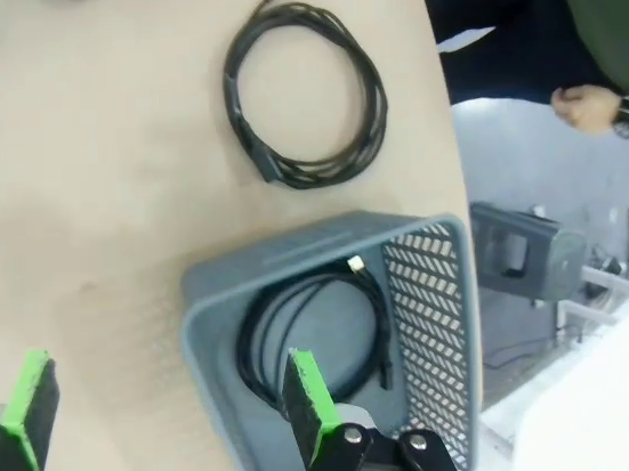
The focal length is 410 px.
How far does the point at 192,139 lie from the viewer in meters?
0.338

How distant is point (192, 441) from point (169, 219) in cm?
23.3

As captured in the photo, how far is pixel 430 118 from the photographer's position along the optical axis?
0.423m

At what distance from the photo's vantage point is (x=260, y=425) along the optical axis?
40.7 centimetres

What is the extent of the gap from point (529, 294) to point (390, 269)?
1.151 metres

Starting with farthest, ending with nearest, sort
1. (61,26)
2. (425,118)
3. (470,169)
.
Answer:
(470,169)
(425,118)
(61,26)

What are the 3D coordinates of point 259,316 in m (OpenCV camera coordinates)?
(-0.050, 0.075, 0.377)

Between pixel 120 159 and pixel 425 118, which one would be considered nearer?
pixel 120 159

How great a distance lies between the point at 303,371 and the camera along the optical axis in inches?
4.73

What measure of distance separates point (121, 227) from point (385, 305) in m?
0.272

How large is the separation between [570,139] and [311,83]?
1.926 m

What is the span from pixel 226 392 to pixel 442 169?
1.074ft

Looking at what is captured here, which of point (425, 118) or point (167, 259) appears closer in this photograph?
point (167, 259)

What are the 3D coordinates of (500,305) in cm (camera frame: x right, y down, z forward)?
(84.4, 31.0, 173.6)

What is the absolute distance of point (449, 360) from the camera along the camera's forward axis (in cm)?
37.1

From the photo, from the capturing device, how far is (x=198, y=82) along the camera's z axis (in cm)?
33.1

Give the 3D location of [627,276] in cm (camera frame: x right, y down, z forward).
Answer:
(210.1, 25.9, 221.8)

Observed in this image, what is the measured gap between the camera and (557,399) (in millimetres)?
639

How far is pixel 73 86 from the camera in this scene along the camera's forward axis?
29.1 cm

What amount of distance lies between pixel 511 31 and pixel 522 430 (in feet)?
2.364

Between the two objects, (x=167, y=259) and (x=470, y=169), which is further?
(x=470, y=169)

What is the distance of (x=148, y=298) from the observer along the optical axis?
1.136 feet

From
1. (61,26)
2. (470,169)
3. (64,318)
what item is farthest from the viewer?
(470,169)
